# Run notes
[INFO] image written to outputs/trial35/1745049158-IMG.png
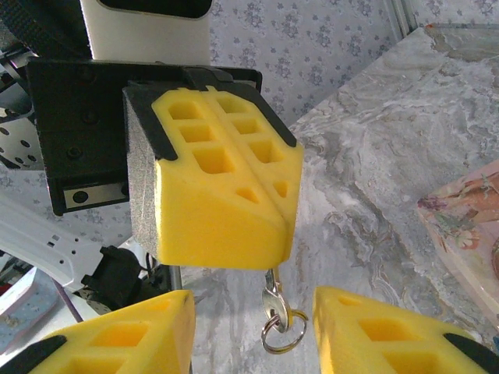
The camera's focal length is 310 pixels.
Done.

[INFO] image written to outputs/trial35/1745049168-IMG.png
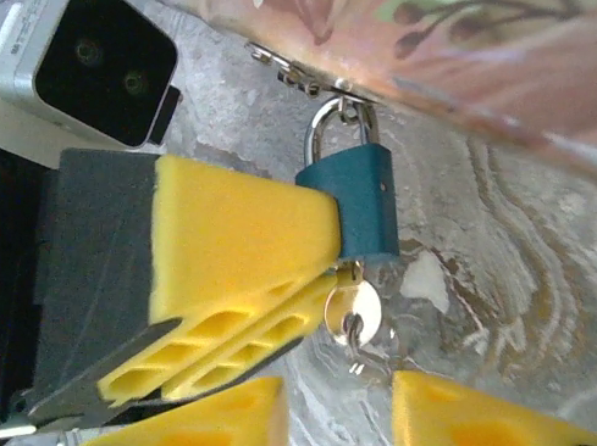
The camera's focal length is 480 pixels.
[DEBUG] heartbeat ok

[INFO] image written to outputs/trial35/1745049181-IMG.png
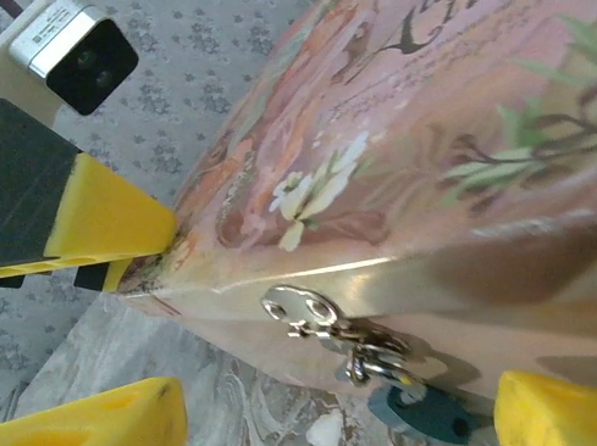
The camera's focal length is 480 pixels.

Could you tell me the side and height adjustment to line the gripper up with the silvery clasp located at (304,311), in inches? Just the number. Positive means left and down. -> (+0.3, -0.4)
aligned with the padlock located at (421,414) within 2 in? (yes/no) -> Yes.
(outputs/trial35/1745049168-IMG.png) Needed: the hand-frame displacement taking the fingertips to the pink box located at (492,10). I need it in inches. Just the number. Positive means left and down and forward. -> (-0.5, -2.8, -0.8)
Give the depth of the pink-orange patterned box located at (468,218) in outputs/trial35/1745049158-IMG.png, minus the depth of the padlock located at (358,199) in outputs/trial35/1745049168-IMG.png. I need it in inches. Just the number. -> 5.8
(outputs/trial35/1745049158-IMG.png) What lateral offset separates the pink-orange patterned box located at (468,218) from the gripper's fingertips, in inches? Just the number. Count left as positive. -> -7.0
